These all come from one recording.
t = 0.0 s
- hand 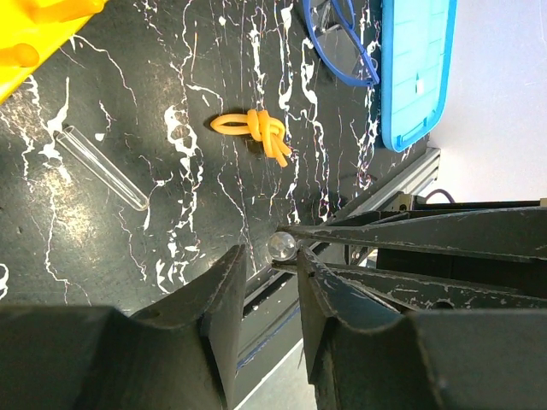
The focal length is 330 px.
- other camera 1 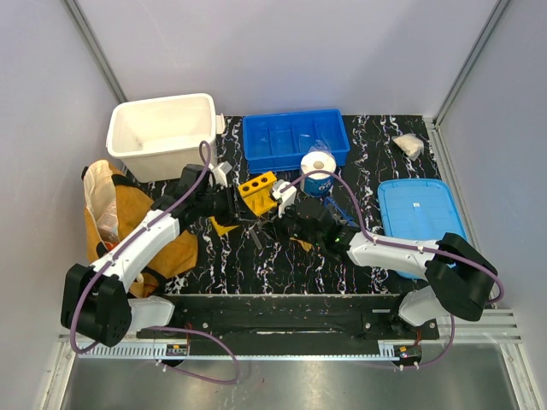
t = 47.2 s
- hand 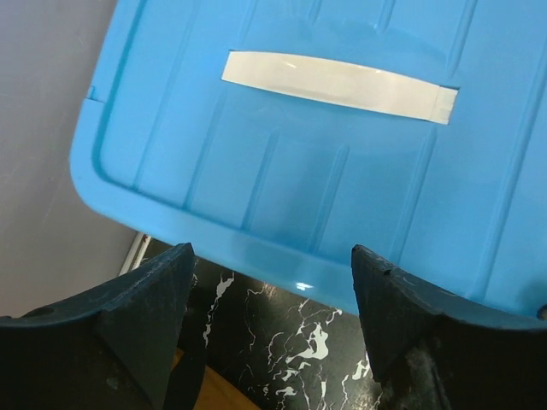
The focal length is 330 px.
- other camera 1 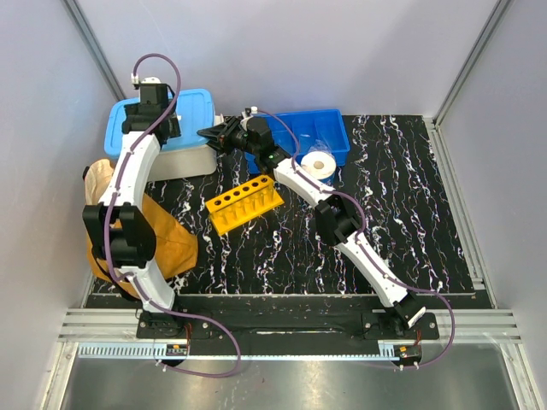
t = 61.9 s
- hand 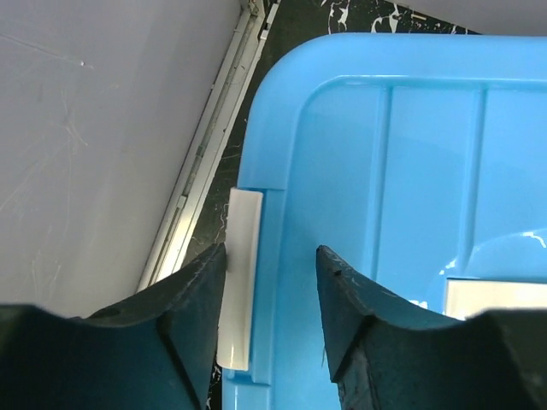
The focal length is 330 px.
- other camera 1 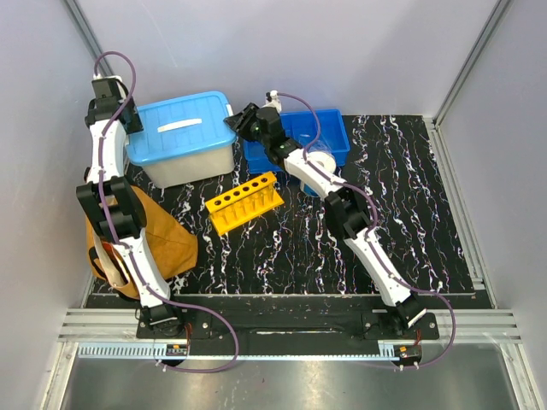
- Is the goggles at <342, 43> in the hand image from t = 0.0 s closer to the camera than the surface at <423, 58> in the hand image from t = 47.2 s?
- nope
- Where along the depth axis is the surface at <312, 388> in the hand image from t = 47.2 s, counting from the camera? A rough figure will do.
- 37 cm
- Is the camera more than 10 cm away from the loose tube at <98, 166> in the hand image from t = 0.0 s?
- yep
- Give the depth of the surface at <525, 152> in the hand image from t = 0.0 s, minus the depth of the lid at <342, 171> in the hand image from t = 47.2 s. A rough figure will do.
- 46 cm
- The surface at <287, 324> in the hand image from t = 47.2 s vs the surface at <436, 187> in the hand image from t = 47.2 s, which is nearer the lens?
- the surface at <436, 187> in the hand image from t = 47.2 s
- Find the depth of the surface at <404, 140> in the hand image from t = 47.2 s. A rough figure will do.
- 19 cm
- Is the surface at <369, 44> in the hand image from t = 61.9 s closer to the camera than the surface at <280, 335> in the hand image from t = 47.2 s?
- yep
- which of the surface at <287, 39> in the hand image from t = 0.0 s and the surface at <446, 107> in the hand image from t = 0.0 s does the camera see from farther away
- the surface at <446, 107> in the hand image from t = 0.0 s
